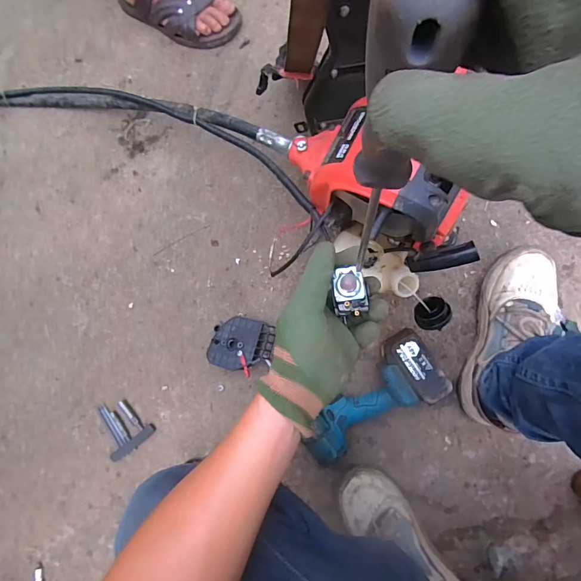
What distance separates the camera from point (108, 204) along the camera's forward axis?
0.721 m

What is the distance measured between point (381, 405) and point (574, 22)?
57.6 cm

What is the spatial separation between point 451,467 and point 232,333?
1.405 feet

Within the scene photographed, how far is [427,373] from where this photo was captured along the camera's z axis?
575mm

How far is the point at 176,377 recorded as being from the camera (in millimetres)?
679

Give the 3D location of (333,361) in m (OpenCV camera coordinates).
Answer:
(0.037, 0.062, 0.329)

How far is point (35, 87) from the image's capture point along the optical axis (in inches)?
28.33

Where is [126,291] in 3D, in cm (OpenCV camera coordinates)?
(-30.4, 0.2, 70.3)

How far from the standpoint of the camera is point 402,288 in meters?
0.495

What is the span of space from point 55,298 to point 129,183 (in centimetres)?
25.6

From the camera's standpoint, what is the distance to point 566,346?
14.75 inches

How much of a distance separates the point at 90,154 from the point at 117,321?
12.97 inches

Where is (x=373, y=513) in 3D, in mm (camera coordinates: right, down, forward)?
(128, 345, 586)

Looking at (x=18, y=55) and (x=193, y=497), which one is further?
(x=18, y=55)

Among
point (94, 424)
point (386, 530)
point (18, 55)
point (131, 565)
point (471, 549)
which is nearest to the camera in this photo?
point (131, 565)

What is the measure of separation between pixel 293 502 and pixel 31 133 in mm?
818

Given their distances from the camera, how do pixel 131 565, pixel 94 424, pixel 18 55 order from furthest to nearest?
pixel 18 55 → pixel 94 424 → pixel 131 565

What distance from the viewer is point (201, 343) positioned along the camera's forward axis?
0.681 metres

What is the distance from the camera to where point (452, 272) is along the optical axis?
0.651m

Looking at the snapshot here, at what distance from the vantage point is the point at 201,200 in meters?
0.716

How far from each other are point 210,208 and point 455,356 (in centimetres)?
51.0

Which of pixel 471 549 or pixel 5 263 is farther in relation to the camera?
pixel 5 263

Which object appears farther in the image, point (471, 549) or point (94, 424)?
point (94, 424)
